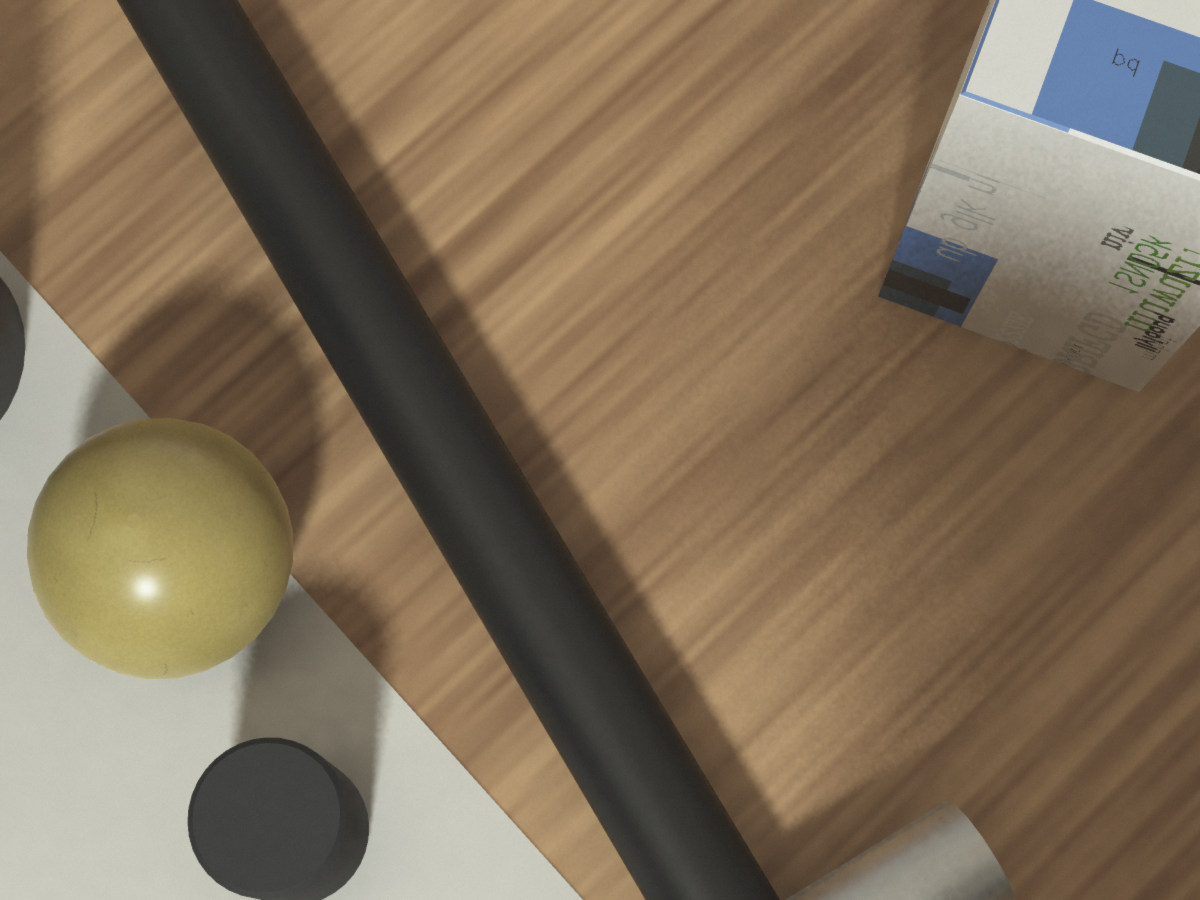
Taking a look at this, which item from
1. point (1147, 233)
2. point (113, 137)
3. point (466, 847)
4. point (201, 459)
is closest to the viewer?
point (1147, 233)

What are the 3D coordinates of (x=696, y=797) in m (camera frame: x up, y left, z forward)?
(-0.074, -0.021, 0.451)

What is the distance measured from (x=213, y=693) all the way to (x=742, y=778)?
12.2 cm

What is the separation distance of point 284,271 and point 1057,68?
186mm

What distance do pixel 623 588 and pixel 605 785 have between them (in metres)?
0.053

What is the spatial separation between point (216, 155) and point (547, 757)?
6.26 inches

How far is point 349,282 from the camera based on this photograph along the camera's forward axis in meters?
0.477

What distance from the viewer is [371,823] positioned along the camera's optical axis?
0.473 m

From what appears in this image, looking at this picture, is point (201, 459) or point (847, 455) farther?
point (847, 455)

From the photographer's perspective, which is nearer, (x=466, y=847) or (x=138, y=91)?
(x=466, y=847)

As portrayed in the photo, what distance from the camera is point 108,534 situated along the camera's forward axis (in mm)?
431

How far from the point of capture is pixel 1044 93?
0.386 metres

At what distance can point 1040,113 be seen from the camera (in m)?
0.385

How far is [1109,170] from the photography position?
392 mm

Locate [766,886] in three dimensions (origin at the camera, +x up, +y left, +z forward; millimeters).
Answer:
(-93, -36, 451)

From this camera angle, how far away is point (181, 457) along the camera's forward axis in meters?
0.440

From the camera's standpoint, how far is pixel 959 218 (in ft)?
1.443
